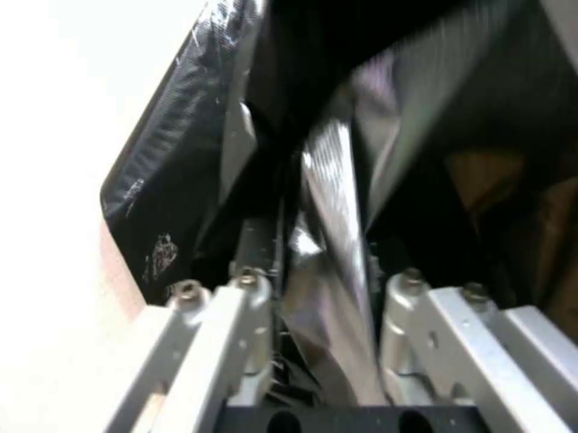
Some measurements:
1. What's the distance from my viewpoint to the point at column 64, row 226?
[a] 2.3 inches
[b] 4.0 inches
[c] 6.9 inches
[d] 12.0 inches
c
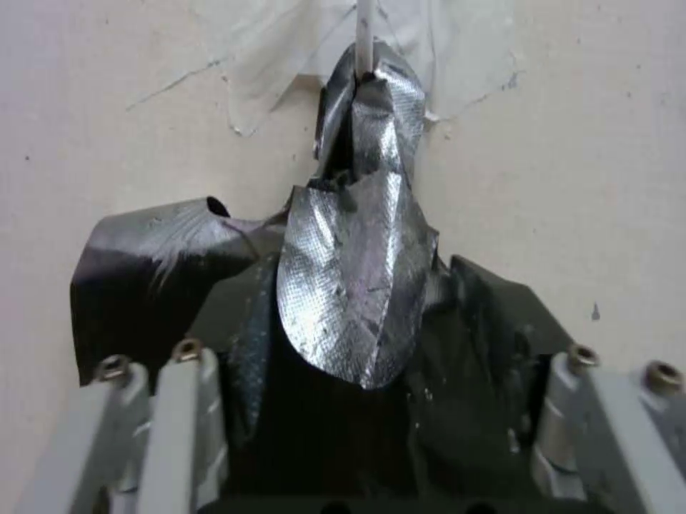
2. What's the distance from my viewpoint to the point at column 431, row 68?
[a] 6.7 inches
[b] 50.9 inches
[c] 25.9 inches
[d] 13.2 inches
a
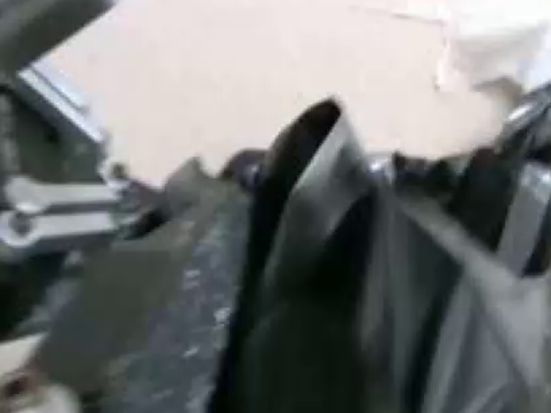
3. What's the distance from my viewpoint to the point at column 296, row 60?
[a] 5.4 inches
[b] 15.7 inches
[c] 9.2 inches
b
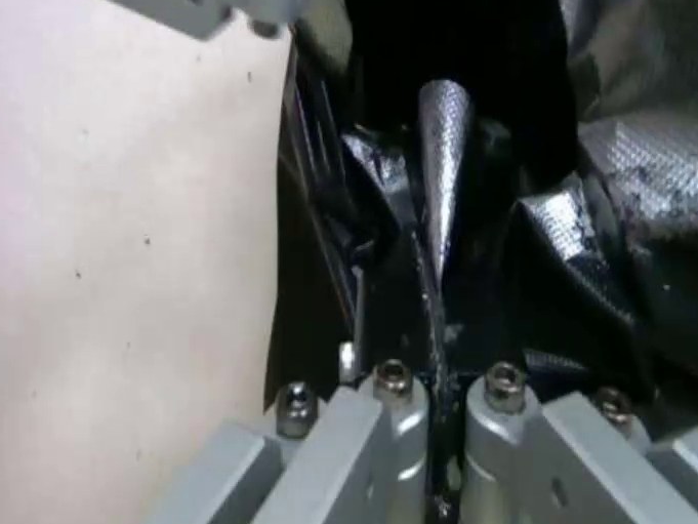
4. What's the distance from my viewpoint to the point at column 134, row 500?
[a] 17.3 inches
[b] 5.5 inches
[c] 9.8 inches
a
